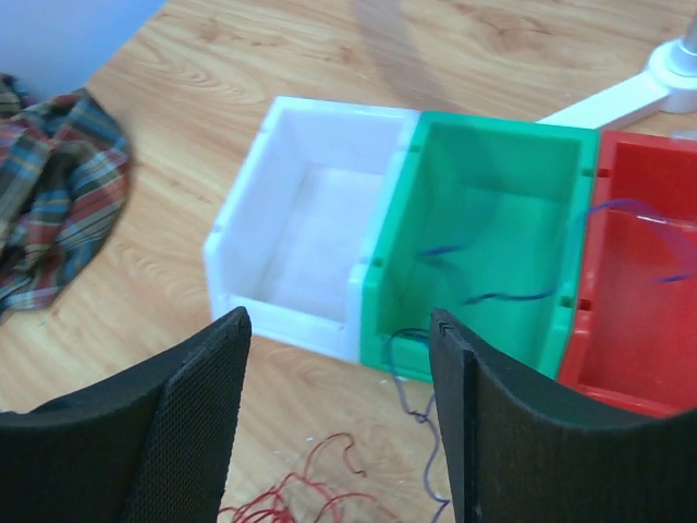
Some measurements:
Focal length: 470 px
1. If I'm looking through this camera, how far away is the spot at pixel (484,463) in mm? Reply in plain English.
From the viewpoint of this photo, the spot at pixel (484,463) is 82 mm away.
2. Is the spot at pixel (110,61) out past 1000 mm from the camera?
nope
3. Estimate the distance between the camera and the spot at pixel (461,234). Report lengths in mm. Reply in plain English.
The spot at pixel (461,234) lies at roughly 373 mm from the camera.
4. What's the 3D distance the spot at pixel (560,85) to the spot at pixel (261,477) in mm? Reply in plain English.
Taking depth into account, the spot at pixel (560,85) and the spot at pixel (261,477) are 410 mm apart.
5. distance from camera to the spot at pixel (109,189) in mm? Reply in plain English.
The camera is separated from the spot at pixel (109,189) by 458 mm.
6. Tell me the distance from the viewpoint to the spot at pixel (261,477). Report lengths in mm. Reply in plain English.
The distance between the lens and the spot at pixel (261,477) is 333 mm.
